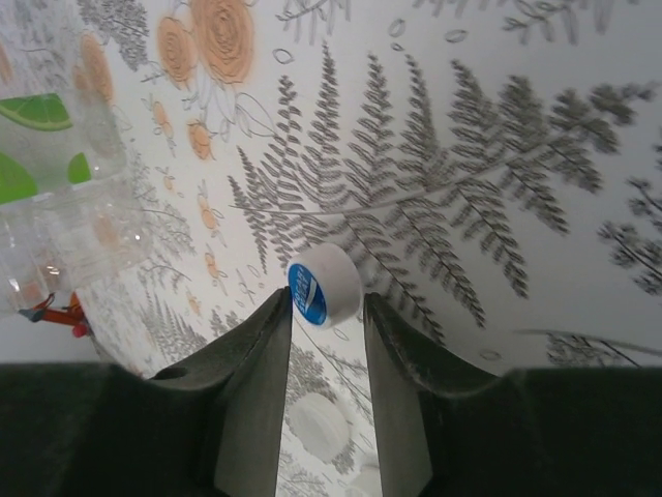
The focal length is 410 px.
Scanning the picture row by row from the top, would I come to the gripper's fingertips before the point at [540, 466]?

Yes.

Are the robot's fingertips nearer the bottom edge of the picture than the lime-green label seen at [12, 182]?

Yes.

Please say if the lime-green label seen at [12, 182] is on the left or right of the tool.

Compared with the jaws, the lime-green label seen at [12, 182] is off to the left.

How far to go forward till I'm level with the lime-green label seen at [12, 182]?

The along-axis distance from the fingertips to the lime-green label seen at [12, 182] works out to 3.7 inches.

